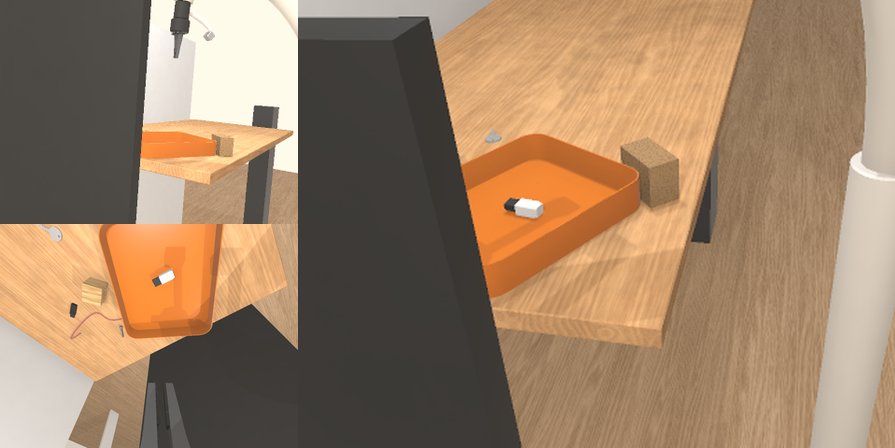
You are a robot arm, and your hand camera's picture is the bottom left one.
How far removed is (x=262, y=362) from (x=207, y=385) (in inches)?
9.25

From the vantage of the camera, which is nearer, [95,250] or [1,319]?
[95,250]

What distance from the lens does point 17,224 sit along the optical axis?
322 millimetres

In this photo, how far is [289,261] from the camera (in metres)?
1.11

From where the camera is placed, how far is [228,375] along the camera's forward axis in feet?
2.15

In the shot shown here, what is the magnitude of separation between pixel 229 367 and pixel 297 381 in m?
0.22

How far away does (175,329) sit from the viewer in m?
0.43

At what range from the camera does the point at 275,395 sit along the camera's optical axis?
1.662 ft

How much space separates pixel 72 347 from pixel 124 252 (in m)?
0.37

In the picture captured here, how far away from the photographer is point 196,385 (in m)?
0.72

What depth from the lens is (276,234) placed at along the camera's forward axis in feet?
3.36

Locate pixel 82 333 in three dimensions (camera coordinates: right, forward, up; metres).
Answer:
(-0.214, 0.491, 0.009)

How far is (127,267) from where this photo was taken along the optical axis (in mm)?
352

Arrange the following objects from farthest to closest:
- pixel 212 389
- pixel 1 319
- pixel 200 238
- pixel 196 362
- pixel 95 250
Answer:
1. pixel 196 362
2. pixel 212 389
3. pixel 1 319
4. pixel 95 250
5. pixel 200 238

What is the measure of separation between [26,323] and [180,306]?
0.49 m

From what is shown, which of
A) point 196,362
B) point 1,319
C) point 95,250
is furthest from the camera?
point 196,362

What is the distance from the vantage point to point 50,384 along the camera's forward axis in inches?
21.25

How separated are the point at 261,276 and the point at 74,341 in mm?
558

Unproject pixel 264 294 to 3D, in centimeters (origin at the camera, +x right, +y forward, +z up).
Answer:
(27.8, 36.6, 9.9)

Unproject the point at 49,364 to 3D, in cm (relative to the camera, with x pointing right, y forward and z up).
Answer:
(-37.1, 56.7, -10.6)

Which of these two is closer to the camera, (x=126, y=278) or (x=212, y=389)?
(x=126, y=278)

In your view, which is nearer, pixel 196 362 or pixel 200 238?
pixel 200 238

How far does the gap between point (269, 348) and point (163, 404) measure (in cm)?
53.4
